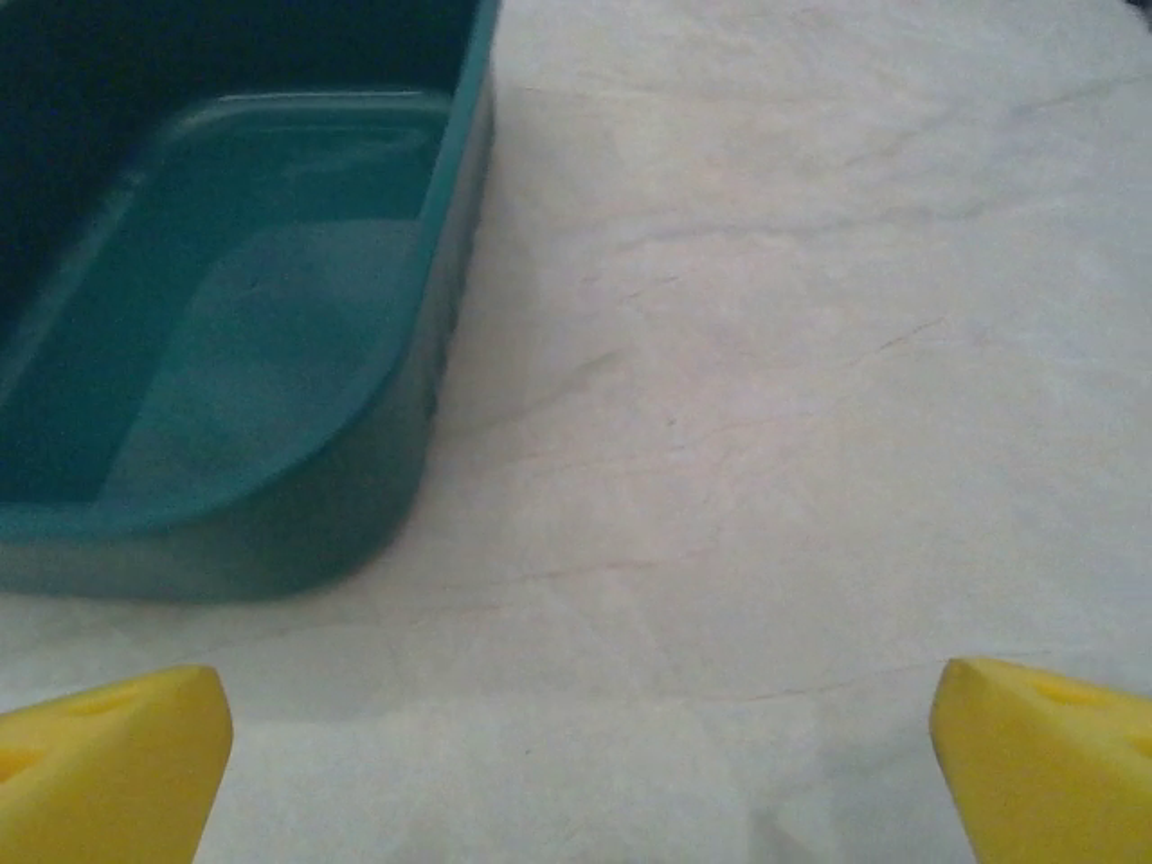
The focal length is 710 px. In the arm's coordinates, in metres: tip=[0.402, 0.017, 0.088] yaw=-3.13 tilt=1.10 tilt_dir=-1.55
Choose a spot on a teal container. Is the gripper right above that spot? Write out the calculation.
Teal container: at (242, 180)
Where the gripper would land: (585, 796)
Gap right in the picture ~ -0.128 m
Gap up in the picture ~ 0.211 m
Picture right, in the arm's axes = (cos(yaw), sin(yaw)) = (cos(-3.13), sin(-3.13)) = (-1.000, -0.012)
Picture up, in the arm's axes = (-sin(yaw), cos(yaw)) = (0.012, -1.000)
Move = gap right * picture right + gap up * picture up = -0.128 * (-1.000, -0.012) + 0.211 * (0.012, -1.000) = (0.131, -0.209) m
Goal = tip + move = (0.402, 0.017) + (0.131, -0.209) = (0.533, -0.192) m
Length of the move = sqrt(0.131**2 + (-0.209)**2) = 0.247 m
Lined up (within 0.02 m)? 0.247 >= 0.02, so no
